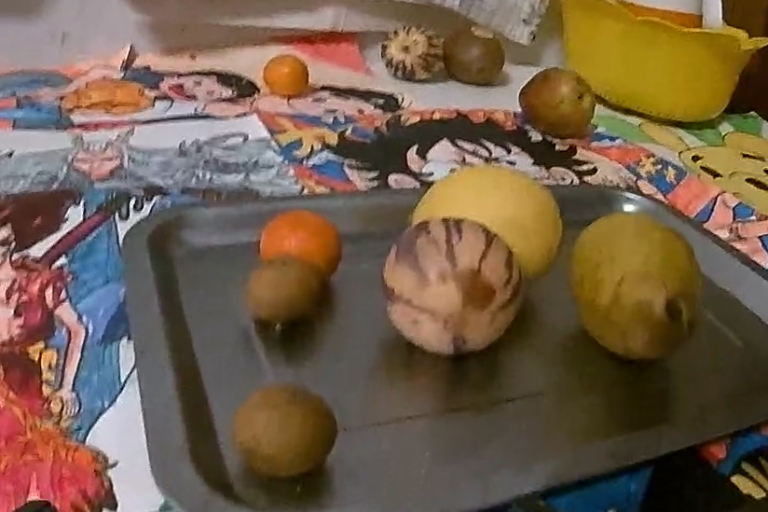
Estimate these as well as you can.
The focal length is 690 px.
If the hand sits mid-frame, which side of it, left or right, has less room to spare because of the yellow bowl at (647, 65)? right
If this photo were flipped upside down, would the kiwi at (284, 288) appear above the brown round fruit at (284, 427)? no
